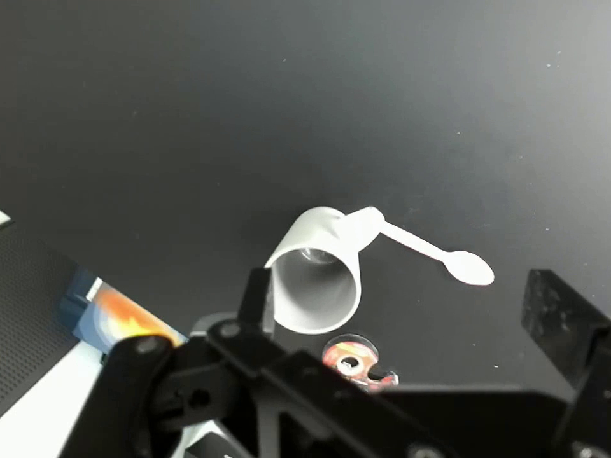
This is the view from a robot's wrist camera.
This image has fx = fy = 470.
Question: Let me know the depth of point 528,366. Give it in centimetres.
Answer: 53.1 cm.

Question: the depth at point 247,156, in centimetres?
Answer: 48.5 cm.

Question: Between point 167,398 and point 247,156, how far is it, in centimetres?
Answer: 39.7 cm.

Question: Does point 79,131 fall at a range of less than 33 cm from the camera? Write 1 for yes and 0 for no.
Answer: 0

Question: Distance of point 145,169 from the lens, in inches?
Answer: 19.9 in.

